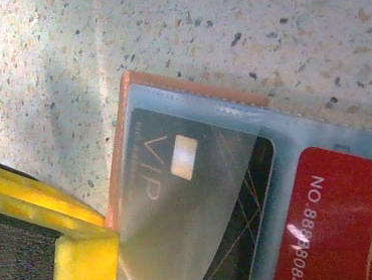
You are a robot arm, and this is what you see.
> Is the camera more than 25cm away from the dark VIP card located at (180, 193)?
No
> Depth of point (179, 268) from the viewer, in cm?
About 11.1cm from the camera.
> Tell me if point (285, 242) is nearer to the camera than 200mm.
Yes
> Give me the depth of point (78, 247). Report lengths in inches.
Maybe 4.1in.
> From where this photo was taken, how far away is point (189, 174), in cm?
Looks like 11.1cm.
